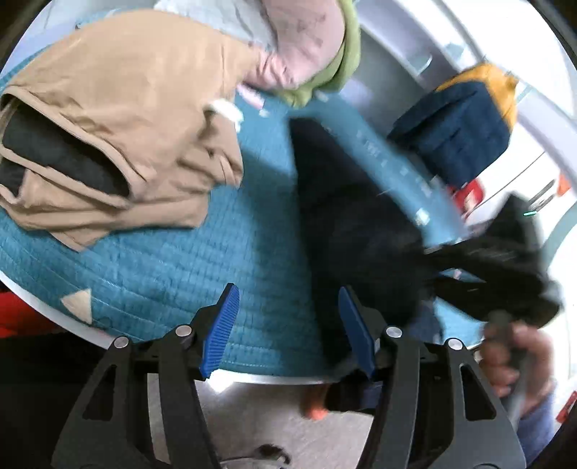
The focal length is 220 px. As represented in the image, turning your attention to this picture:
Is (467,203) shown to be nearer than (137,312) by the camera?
No

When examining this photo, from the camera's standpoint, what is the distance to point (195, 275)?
0.187 metres

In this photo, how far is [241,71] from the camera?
186mm

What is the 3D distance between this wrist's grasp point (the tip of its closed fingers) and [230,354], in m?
0.093

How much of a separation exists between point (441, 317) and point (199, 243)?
564 millimetres

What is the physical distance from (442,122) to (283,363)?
1044 mm

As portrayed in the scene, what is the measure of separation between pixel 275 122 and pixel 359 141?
1.320 ft

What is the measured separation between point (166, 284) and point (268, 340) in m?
0.106

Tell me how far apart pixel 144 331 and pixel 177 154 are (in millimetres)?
138

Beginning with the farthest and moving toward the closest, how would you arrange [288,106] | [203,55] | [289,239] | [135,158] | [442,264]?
[288,106] > [289,239] > [442,264] > [203,55] > [135,158]

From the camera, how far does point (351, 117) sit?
865 mm

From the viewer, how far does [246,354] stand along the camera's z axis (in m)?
0.174

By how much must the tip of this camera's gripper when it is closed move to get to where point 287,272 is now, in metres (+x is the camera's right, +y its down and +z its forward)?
(0.000, 0.011, 0.116)

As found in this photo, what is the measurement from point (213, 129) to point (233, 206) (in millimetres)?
101

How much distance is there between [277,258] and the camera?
0.817 ft

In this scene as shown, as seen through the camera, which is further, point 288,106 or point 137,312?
point 288,106

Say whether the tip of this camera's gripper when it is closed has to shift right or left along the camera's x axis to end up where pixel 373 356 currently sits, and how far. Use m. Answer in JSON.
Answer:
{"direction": "right", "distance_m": 0.030}

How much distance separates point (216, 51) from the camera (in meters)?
0.151

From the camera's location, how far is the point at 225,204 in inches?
9.63

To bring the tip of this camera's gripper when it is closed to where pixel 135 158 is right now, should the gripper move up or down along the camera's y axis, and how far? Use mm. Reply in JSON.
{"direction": "up", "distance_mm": 80}

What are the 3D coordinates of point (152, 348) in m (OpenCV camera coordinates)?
(-0.051, 0.043, 0.063)

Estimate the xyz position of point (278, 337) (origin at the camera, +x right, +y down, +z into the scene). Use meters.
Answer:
(-0.010, 0.103, 0.199)

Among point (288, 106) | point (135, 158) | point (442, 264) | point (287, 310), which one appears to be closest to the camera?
point (135, 158)

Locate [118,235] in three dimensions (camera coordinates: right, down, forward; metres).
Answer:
(-0.153, 0.002, 0.156)

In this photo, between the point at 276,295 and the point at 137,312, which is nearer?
the point at 137,312

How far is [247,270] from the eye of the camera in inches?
8.67

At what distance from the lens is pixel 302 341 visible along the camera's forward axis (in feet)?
0.690
